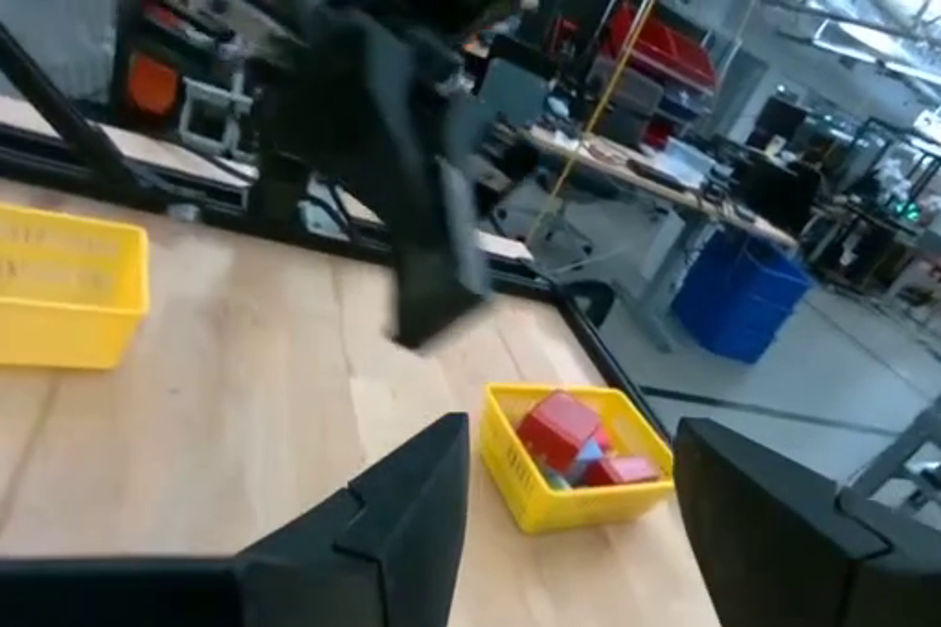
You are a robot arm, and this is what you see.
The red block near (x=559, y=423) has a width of 4.3 cm.
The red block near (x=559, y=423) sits 42.6 cm from the camera.
